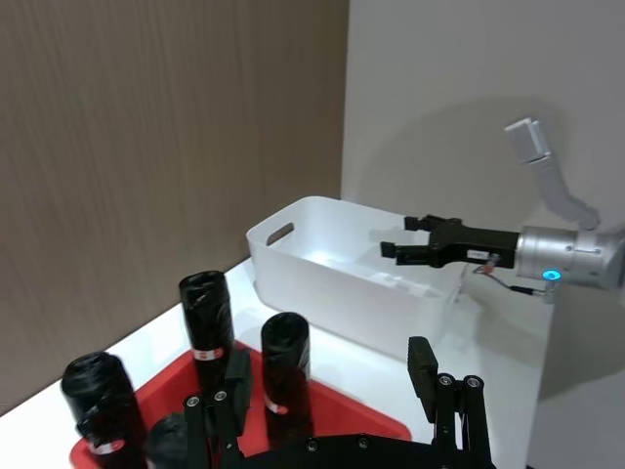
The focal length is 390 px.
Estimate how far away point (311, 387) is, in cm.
37.8
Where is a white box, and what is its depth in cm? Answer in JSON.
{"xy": [319, 266], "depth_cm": 49.1}
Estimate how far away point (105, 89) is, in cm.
43.2
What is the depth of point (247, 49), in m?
0.591
